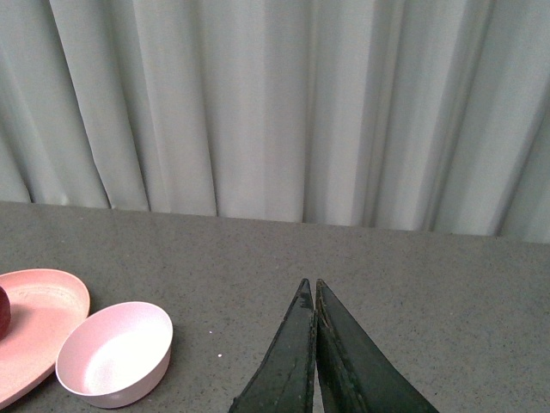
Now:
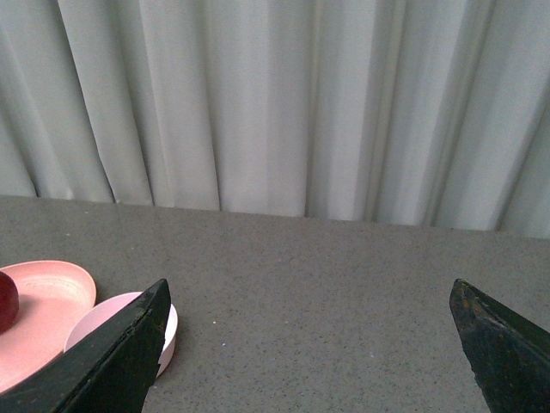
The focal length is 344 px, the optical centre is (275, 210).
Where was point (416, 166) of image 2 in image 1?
[415, 171]
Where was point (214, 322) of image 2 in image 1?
[210, 331]
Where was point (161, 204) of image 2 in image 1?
[157, 209]
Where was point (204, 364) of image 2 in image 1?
[200, 376]
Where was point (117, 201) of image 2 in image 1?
[112, 207]
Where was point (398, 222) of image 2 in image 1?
[397, 227]
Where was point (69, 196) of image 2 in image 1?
[64, 202]
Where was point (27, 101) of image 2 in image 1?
[21, 105]
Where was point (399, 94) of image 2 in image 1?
[397, 98]
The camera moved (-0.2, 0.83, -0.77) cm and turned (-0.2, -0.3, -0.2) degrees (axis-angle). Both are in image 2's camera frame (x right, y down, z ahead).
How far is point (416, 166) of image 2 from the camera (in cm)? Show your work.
In image 1: (415, 171)
Lens distortion: small
Corrected for the turn = (415, 171) rotated by (0.2, 0.3, 0.2) degrees = (417, 170)
Parallax in y = 170 - 166 = 4 px, too small to triangulate
Depth ≈ 62.4 cm
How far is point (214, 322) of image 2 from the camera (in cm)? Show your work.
In image 1: (210, 331)
Lens distortion: small
Corrected for the turn = (210, 331) rotated by (0.2, 0.3, 0.2) degrees = (212, 329)
Parallax in y = 329 - 322 = 7 px, too small to triangulate
Depth ≈ 45.4 cm
